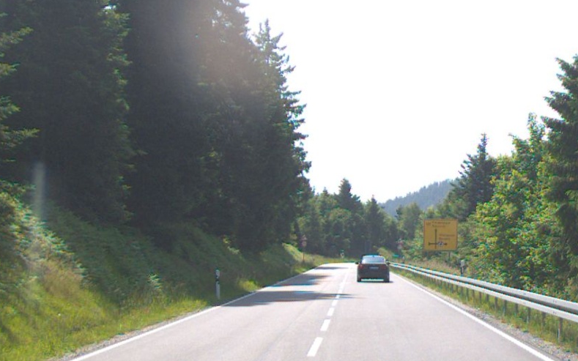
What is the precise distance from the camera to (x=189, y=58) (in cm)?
6152

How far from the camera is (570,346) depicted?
19714 mm

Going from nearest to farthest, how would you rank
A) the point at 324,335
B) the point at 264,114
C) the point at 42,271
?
the point at 324,335 < the point at 42,271 < the point at 264,114

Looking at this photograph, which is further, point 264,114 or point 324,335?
point 264,114

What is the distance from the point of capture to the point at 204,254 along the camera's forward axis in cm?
5937

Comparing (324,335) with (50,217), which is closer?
(324,335)

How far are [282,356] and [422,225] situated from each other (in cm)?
5937

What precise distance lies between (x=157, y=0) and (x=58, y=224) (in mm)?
24692

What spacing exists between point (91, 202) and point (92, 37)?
6.99 meters

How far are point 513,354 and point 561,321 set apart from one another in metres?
2.96

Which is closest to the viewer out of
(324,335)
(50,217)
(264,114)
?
(324,335)

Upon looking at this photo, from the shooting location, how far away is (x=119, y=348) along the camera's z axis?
810 inches

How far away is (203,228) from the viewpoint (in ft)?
245

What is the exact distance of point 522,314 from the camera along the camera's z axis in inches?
1050

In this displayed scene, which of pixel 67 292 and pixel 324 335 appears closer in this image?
pixel 324 335

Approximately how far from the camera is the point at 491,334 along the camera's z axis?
23.2m

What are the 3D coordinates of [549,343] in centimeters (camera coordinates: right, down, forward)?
(473, 282, 2107)

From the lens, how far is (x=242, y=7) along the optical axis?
3117 inches

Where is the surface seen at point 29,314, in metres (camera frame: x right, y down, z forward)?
(-5.33, 2.67, 25.25)

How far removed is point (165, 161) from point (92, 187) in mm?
7686

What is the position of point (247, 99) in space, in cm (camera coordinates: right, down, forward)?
(-254, -489, 7680)

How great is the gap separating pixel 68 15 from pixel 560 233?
64.9ft

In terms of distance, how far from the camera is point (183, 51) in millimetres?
61645
